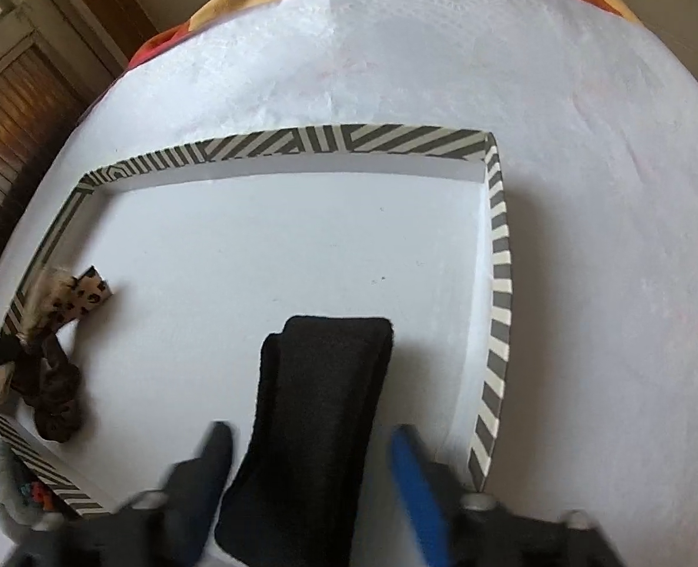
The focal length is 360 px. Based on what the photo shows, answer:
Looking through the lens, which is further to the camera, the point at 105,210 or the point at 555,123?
the point at 105,210

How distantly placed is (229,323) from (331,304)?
0.181 ft

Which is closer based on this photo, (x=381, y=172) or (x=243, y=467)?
(x=243, y=467)

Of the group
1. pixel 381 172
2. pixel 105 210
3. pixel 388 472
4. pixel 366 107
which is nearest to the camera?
pixel 388 472

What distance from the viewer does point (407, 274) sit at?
0.173m

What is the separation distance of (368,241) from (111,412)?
6.95 inches

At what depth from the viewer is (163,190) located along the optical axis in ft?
0.839

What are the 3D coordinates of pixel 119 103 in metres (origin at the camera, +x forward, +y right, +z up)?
(0.334, -0.265, 0.233)

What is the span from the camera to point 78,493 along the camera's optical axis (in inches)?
4.73

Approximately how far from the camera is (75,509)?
0.334ft

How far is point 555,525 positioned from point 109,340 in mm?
246

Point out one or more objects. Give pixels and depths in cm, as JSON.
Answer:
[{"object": "bow", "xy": [81, 295], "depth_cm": 19.3}, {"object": "black headband", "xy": [319, 437], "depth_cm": 10.9}]

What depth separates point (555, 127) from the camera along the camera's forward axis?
209 mm

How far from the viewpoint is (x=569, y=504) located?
10.7cm

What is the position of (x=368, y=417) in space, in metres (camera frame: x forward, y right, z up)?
(0.121, 0.007, -0.047)

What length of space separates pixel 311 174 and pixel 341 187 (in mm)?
25

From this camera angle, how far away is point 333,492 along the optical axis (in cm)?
10.0

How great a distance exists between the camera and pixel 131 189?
0.269 m
